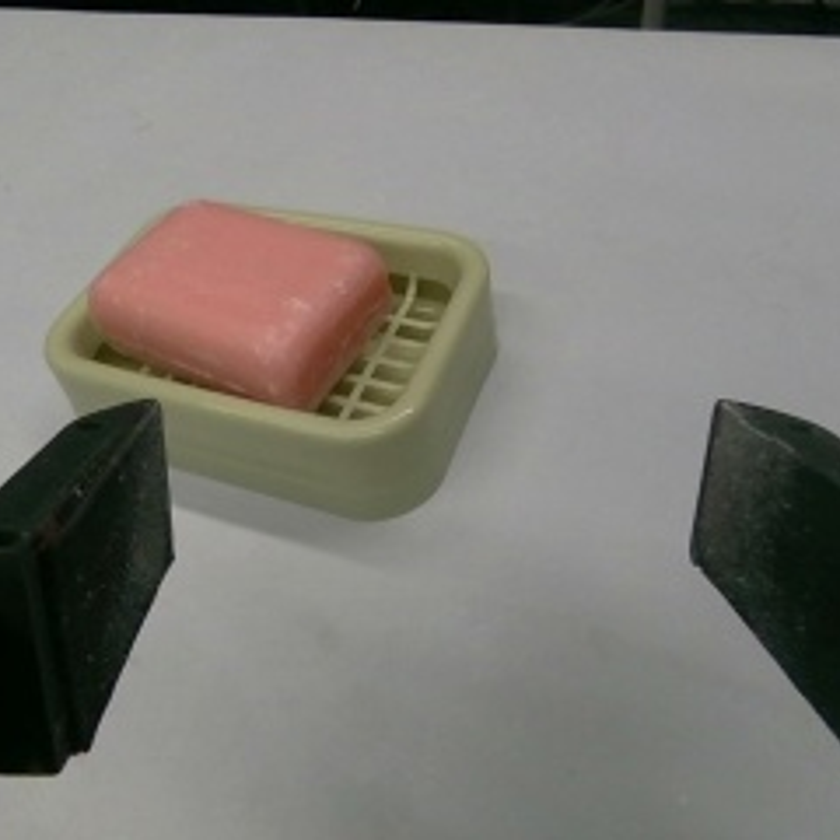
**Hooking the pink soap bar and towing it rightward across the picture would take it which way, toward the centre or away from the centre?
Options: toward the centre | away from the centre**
toward the centre

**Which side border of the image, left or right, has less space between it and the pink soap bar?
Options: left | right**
left

